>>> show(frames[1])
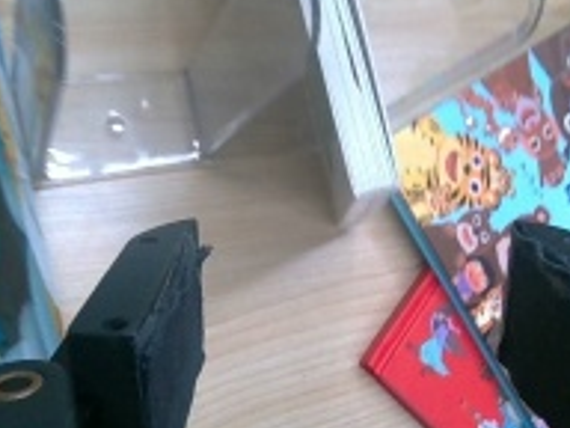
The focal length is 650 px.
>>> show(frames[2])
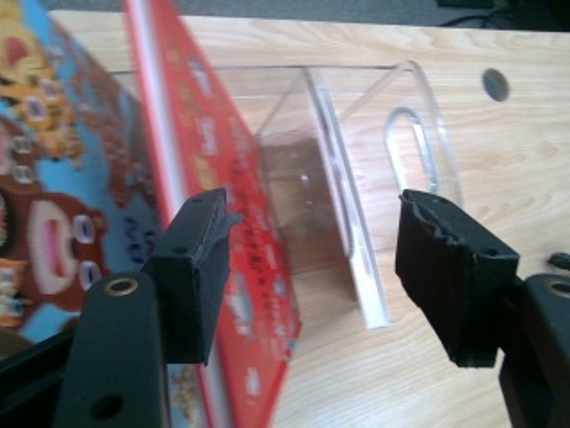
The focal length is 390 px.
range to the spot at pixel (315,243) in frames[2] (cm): 31.3
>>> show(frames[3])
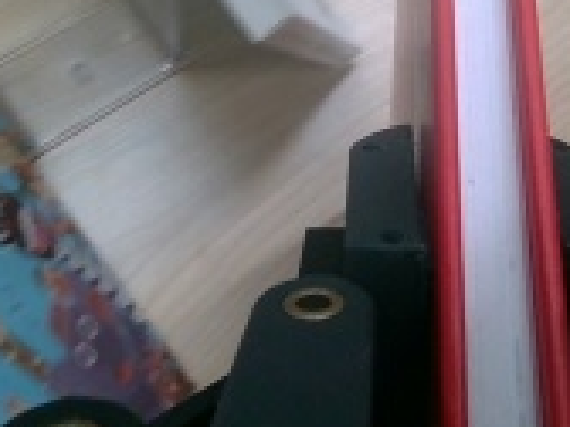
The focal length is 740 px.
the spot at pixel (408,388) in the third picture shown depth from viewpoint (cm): 8.5
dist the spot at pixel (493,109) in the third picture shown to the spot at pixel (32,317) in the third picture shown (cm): 21.5
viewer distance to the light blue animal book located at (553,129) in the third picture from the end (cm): 39.4
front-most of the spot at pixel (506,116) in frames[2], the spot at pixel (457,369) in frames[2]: spot at pixel (457,369) in frames[2]
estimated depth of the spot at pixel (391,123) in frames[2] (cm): 32.0
